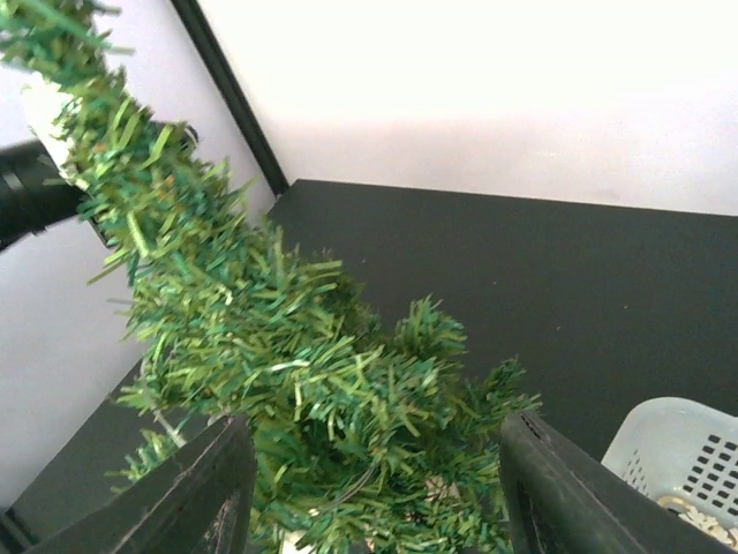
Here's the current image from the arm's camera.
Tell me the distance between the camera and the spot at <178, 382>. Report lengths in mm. roughly 221 millimeters
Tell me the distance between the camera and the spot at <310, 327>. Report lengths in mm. roughly 193 millimeters
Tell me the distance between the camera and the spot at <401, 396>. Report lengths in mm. roughly 175 millimeters
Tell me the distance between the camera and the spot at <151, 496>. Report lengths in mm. roughly 60 millimeters
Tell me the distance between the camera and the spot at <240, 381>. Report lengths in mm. roughly 207 millimeters
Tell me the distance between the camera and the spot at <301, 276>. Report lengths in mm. roughly 180 millimeters
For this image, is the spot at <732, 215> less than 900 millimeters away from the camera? yes
